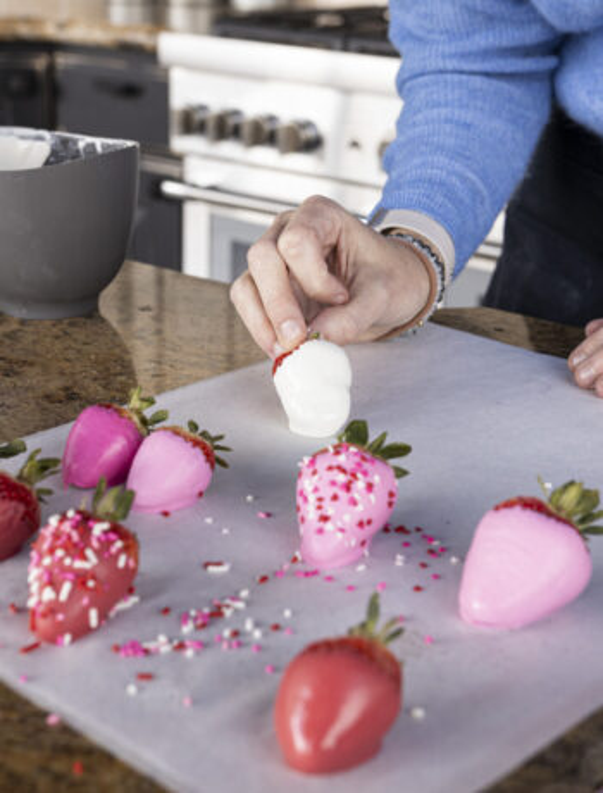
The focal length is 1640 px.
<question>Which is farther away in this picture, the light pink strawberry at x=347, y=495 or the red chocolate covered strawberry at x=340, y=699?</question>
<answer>The light pink strawberry</answer>
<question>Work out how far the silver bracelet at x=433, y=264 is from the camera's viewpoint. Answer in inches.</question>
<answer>32.1 inches</answer>
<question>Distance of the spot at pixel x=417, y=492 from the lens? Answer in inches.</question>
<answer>25.5 inches</answer>
